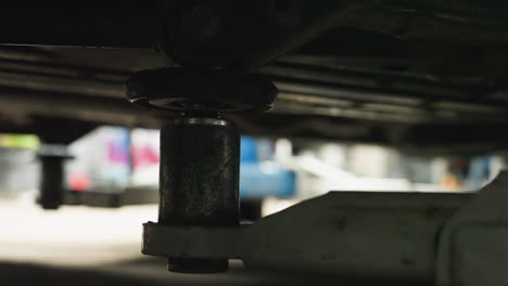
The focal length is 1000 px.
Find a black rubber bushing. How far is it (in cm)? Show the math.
Pixel: (201, 90)
Endpoints: (126, 87), (276, 93)
Span in the image = √((276 - 126)² + (93 - 87)²) = 150 px
Actual span ≈ 12.5 cm
Depth = focal length × actual span / span in the image = 1000 × 12.5 / 150 = 83.3 cm
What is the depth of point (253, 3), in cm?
81.9
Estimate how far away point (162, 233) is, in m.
0.835
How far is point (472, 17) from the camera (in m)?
0.846
